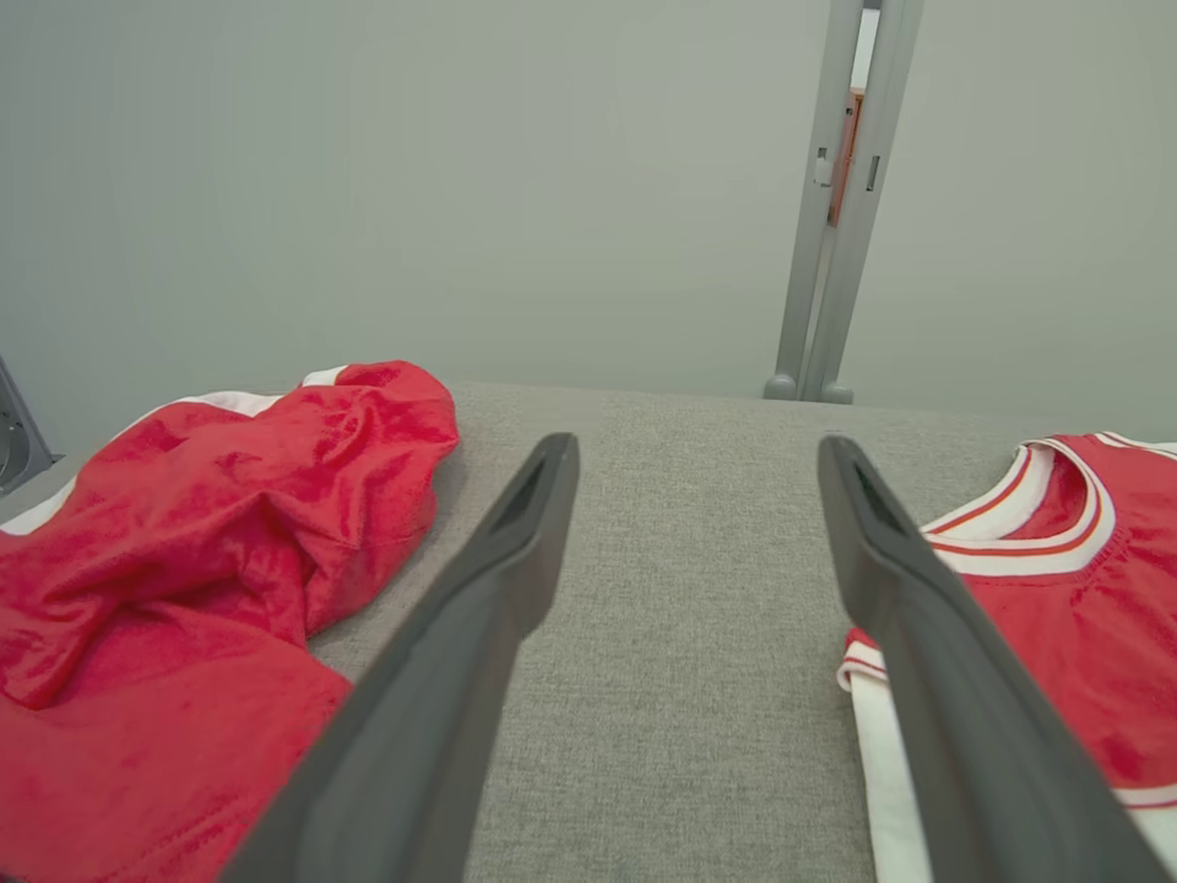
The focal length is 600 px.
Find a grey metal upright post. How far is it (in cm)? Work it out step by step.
Position in the image: (833, 245)
Edges: (802, 192), (878, 205)
Span in the image = √((878 − 802)² + (205 − 192)²) = 77 px
Real span ≈ 8.1 cm
Depth = focal length × real span / span in the image = 600 × 8.1 / 77 = 63.1 cm
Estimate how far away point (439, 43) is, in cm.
55.8
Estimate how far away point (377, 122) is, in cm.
59.1
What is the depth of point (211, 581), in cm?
20.6
